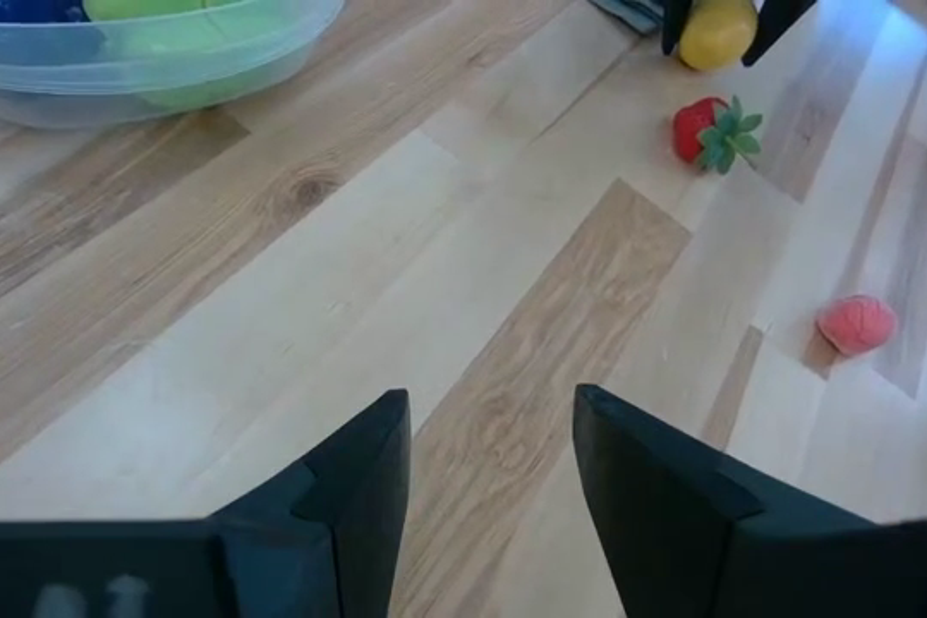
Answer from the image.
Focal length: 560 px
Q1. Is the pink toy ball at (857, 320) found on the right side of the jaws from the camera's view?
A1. yes

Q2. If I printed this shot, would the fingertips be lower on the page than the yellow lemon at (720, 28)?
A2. Yes.

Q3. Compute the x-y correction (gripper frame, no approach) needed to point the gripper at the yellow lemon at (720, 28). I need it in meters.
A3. To line the gripper up with the yellow lemon at (720, 28) in its own frame, it should move 0.143 m right and 0.100 m up.

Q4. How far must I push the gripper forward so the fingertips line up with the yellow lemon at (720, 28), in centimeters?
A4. Estimated 24.1 cm.

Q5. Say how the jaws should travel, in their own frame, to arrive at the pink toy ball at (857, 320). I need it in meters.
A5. You'd move 0.183 m right, 0.033 m down and 0.142 m forward.

